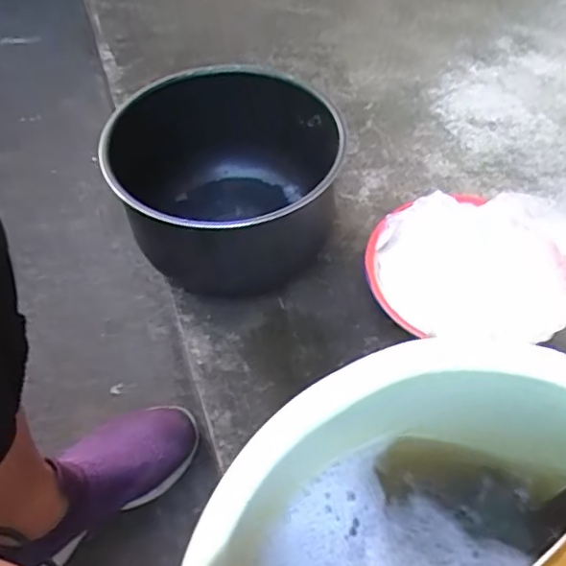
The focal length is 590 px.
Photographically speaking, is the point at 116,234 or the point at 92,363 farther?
the point at 116,234

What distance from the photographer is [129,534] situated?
0.613 m

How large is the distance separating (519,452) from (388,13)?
2.684ft

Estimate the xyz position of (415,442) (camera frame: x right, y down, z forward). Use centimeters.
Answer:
(9.8, 11.8, 43.7)

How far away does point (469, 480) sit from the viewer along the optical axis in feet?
1.423

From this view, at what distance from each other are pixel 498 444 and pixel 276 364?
0.734 feet

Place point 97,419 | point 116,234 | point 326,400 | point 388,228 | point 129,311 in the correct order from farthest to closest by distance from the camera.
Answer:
1. point 116,234
2. point 129,311
3. point 97,419
4. point 388,228
5. point 326,400

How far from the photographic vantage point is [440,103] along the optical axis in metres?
0.856

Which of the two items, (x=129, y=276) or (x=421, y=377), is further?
(x=129, y=276)

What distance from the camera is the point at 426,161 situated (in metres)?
0.766

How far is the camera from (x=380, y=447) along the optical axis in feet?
1.406

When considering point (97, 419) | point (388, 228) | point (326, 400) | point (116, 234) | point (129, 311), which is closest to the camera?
point (326, 400)

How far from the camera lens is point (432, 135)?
80.9 centimetres

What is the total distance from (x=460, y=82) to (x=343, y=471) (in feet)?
2.214

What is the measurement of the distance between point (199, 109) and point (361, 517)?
1.520 ft

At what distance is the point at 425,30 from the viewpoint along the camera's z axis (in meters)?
0.983

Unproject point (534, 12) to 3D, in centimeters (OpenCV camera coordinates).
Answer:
(42.7, -45.8, 100.5)

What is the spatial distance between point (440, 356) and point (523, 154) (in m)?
0.484

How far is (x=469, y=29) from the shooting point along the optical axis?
99.2 cm

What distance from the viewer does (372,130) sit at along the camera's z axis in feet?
2.670

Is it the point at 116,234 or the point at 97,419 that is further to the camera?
the point at 116,234

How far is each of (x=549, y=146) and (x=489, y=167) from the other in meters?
0.092

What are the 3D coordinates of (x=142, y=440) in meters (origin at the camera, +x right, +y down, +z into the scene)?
(-0.149, 0.168, 0.630)
